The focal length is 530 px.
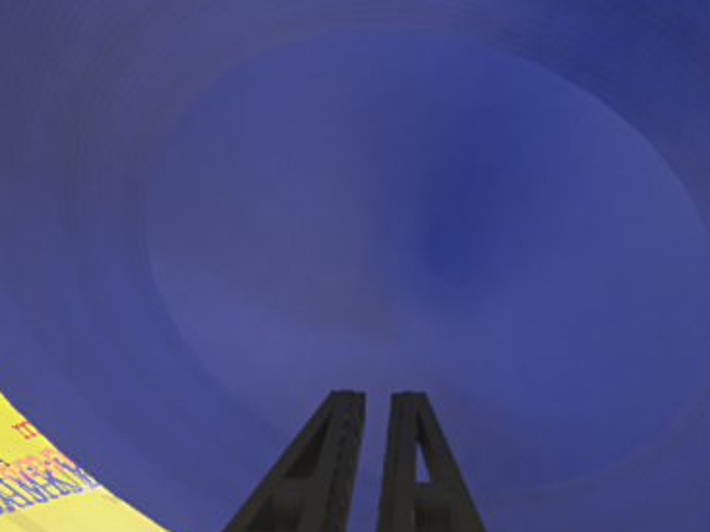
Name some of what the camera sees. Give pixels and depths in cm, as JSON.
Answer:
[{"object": "plate", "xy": [488, 140], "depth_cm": 9.0}]

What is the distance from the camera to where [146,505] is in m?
0.176

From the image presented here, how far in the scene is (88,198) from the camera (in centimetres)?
12.3

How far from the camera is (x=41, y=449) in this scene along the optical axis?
22.7 cm

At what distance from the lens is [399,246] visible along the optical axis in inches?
4.33

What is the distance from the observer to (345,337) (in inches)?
5.19

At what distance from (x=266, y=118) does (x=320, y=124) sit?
0.011 m

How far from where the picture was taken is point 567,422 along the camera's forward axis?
4.98 inches

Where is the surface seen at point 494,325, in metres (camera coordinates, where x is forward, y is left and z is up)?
(0.115, -0.031, -0.012)

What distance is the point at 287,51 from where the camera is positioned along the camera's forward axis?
0.091 m

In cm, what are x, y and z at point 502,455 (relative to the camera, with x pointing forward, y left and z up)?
(14.1, -3.9, -4.8)

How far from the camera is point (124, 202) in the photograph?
0.124 m
